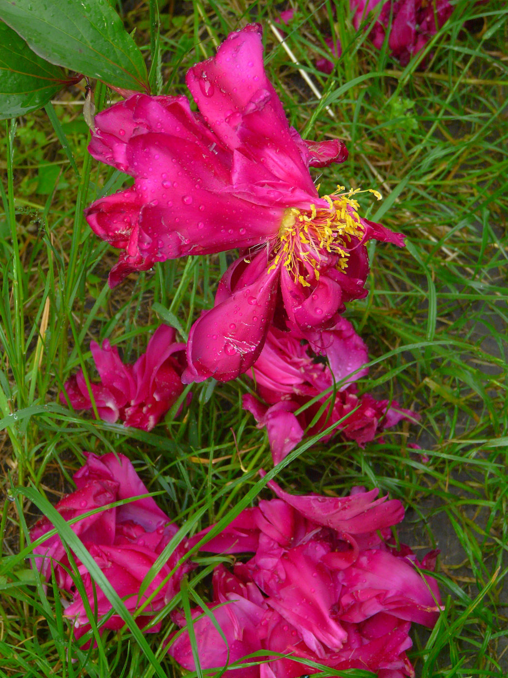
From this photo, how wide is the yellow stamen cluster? To fit around the yellow stamen cluster, the fingers should spread 3.2cm.
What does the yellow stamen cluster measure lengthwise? Taking its longest dimension, the yellow stamen cluster measures about 5.3cm.
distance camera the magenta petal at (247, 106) From the lens, the magenta petal at (247, 106) is about 32.2cm away.
